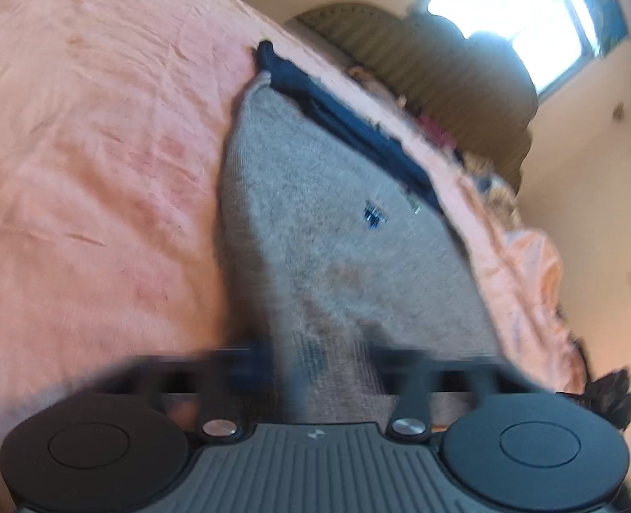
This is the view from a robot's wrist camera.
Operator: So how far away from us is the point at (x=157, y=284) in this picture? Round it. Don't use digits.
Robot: thirteen centimetres
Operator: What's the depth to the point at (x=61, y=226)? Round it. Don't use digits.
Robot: eleven centimetres
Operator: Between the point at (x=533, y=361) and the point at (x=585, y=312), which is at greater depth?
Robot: the point at (x=585, y=312)
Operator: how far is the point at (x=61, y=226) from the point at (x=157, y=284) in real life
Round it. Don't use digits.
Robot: five centimetres
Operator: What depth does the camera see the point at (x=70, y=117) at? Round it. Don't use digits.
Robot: thirteen centimetres
